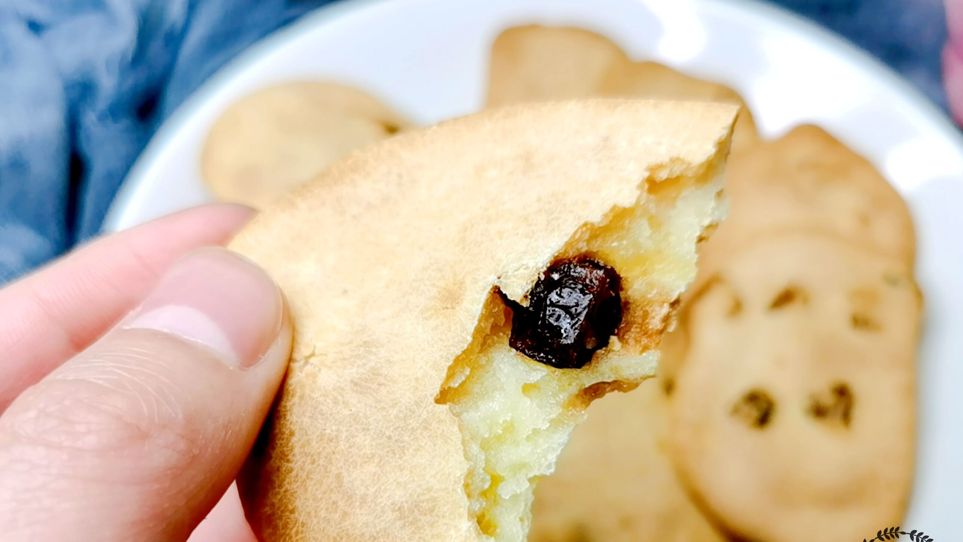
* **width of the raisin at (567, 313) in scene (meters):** 0.009
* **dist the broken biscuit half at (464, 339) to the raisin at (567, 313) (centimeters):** 1.0
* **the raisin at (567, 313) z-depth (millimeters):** 105
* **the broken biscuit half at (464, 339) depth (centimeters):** 10.6
